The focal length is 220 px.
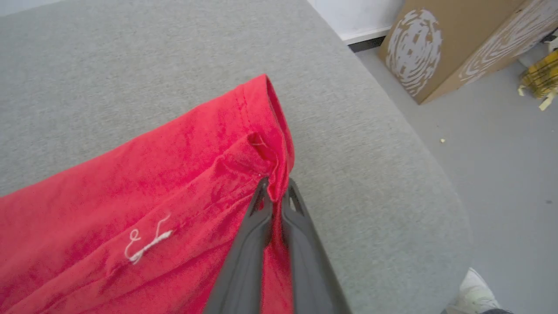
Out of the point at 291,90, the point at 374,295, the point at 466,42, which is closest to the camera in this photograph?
the point at 374,295

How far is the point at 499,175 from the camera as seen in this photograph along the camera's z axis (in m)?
0.572

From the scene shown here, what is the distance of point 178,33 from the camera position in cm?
23.9

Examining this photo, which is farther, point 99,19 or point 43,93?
point 99,19

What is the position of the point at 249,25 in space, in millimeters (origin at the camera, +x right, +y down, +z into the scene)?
(-34, -157, 256)

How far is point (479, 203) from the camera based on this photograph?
534 mm

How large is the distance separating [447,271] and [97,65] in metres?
0.366

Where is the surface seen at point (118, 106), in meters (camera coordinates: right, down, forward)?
(-0.141, -0.044, 0.188)

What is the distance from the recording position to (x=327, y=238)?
161 mm

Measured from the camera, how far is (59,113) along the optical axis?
0.592 feet

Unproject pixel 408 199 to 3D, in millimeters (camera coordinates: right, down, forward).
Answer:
(110, 36, 178)

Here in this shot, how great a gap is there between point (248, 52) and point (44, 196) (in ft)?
0.697

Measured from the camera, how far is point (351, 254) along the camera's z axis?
0.163 meters

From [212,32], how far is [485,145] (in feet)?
2.570

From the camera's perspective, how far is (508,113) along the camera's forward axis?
0.657 meters

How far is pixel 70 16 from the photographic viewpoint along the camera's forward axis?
0.816 ft

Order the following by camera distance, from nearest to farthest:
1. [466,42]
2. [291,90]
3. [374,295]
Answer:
[374,295] → [291,90] → [466,42]

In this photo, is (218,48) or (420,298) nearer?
(420,298)

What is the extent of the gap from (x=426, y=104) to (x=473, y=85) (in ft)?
0.695

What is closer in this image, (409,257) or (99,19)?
(409,257)

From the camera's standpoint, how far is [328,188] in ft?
0.579

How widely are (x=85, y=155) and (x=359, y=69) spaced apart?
10.56 inches

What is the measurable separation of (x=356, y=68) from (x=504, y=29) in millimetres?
458
